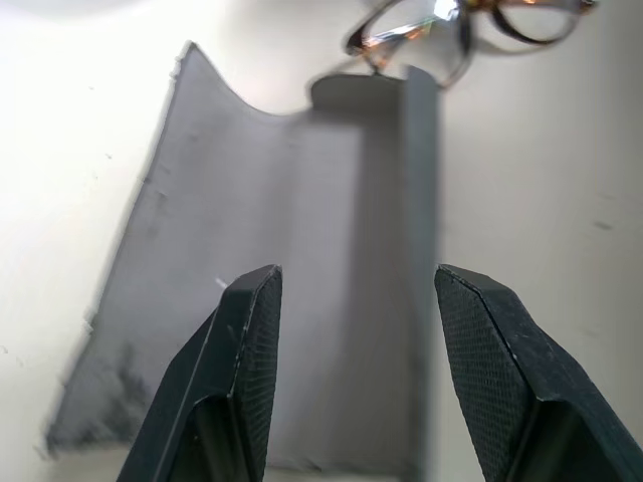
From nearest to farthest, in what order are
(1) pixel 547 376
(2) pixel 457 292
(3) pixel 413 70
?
(1) pixel 547 376
(2) pixel 457 292
(3) pixel 413 70

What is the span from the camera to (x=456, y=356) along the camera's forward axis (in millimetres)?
89

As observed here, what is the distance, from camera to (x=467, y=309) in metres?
0.081

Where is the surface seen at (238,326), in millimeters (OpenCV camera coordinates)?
(-15, 15, 71)

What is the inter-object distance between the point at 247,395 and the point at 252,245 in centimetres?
10.4

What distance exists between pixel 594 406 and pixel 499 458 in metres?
0.019

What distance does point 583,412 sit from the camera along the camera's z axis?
5.6 cm

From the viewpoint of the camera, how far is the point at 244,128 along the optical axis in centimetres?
19.1

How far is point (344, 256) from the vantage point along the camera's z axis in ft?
0.525

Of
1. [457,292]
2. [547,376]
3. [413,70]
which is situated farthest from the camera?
[413,70]

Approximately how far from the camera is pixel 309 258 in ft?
0.531

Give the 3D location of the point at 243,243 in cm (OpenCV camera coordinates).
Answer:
(-3.3, 0.1, 16.7)

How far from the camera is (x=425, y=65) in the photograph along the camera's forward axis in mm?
193

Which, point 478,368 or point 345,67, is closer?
point 478,368

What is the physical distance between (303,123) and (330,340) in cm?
10.4

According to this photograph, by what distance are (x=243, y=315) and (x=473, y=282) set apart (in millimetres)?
48

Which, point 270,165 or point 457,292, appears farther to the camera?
point 270,165

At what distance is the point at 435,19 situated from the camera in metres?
0.203

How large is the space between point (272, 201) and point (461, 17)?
138 millimetres

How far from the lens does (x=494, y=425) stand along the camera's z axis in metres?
0.068

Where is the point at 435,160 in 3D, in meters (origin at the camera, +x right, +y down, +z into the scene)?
(0.044, -0.032, 0.154)
